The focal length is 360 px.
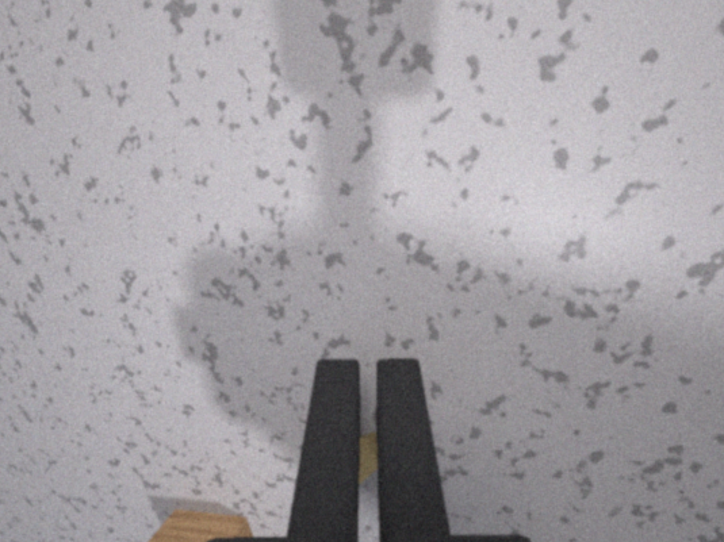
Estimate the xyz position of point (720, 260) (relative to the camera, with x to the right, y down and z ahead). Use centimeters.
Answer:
(7.8, -0.2, 7.6)

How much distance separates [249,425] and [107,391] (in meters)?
0.064

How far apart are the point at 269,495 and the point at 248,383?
52mm

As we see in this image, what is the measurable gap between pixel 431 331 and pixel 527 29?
72 millimetres

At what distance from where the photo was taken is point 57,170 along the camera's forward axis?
118 mm

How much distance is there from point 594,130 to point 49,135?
15.0 cm

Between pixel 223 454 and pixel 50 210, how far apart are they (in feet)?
0.346

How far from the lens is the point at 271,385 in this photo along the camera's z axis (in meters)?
0.120

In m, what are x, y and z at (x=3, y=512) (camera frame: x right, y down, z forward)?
(-0.204, 0.139, 0.202)

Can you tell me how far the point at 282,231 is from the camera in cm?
10.3

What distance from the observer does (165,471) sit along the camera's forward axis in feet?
0.492

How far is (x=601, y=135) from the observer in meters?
0.076

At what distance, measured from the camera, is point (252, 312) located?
114 mm

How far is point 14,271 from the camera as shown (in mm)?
138

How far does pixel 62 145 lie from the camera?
0.115 m

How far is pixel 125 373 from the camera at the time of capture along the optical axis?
13.8cm

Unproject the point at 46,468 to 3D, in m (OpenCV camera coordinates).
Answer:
(-0.154, 0.098, 0.175)

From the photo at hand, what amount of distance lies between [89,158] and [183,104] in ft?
0.128
